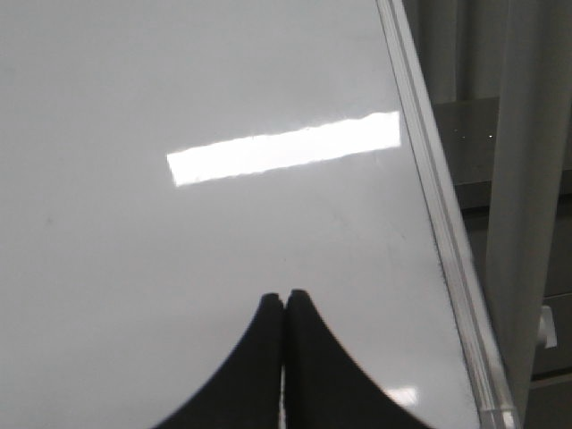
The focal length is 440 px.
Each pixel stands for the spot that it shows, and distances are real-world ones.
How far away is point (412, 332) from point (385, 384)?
34mm

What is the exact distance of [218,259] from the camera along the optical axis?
277 mm

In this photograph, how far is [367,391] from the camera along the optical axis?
0.230 feet

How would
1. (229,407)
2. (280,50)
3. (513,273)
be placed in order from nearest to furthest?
(229,407) < (513,273) < (280,50)

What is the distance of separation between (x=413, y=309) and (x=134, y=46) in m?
0.277

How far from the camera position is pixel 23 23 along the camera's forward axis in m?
0.348

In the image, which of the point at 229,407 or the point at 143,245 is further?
the point at 143,245

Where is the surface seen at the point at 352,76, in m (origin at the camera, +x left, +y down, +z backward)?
(-0.047, -0.096, -0.325)

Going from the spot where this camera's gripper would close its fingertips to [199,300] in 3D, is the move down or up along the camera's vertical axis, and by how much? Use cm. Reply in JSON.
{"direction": "down", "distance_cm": 2.7}

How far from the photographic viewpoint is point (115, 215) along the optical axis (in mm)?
288

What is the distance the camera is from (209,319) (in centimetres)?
26.5

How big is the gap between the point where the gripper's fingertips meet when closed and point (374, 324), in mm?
159

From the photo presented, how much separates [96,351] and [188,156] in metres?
0.134

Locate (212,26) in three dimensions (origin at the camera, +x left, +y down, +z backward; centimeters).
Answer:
(6.0, -14.0, -34.5)

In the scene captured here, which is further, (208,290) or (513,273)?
(208,290)

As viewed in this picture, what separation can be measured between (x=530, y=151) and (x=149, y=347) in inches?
8.96

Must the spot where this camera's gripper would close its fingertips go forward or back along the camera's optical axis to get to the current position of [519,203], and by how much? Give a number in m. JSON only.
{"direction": "forward", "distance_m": 0.100}

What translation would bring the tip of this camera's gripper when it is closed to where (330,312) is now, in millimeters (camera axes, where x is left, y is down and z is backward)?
(-24, 33, -149)

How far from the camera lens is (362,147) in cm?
30.3

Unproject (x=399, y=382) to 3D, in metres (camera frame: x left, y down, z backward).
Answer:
(-0.063, 0.101, -0.252)

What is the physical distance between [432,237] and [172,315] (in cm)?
16.9

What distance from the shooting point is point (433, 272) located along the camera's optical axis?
0.273m

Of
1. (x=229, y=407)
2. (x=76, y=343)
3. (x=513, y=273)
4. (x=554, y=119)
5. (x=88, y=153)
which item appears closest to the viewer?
(x=229, y=407)

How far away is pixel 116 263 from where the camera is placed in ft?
0.906

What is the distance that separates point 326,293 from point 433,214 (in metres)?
0.086

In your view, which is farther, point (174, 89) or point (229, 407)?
point (174, 89)

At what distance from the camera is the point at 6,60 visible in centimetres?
33.5
